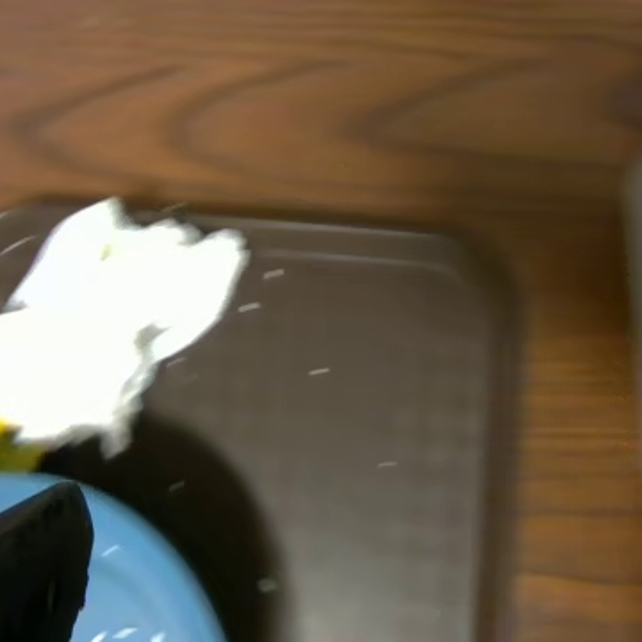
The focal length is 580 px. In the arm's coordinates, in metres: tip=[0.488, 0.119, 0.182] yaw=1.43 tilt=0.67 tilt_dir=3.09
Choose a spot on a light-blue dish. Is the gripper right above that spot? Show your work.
Light-blue dish: at (148, 605)
Going straight down, the gripper lands at: (393, 484)
Offset right in the picture ≈ -0.114 m
Offset up in the picture ≈ -0.056 m
Picture right, in the arm's axes = (cos(yaw), sin(yaw)) = (cos(1.43), sin(1.43)) = (0.140, 0.990)
Picture up, in the arm's axes = (-sin(yaw), cos(yaw)) = (-0.990, 0.140)
Move = offset right × picture right + offset up × picture up = -0.114 × (0.140, 0.990) + (-0.056) × (-0.990, 0.140) = (0.039, -0.121) m
Target = tip + move = (0.488, 0.119) + (0.039, -0.121) = (0.527, -0.002) m
Length of the move = √(0.039² + (-0.121)²) = 0.127 m
Lined up (within 0.02 m)? 0.127 ≥ 0.02, so no
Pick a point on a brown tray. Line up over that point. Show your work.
Brown tray: at (316, 466)
Going straight down, the gripper lands at: (393, 484)
Offset right in the picture ≈ -0.037 m
Offset up in the picture ≈ 0.008 m
Picture right, in the arm's axes = (cos(yaw), sin(yaw)) = (cos(1.43), sin(1.43)) = (0.140, 0.990)
Picture up, in the arm's axes = (-sin(yaw), cos(yaw)) = (-0.990, 0.140)
Move = offset right × picture right + offset up × picture up = -0.037 × (0.140, 0.990) + 0.008 × (-0.990, 0.140) = (-0.013, -0.036) m
Target = tip + move = (0.488, 0.119) + (-0.013, -0.036) = (0.475, 0.083) m
Length of the move = √((-0.013)² + (-0.036)²) = 0.038 m
Lined up already (within 0.02 m)? 0.038 ≥ 0.02, so no
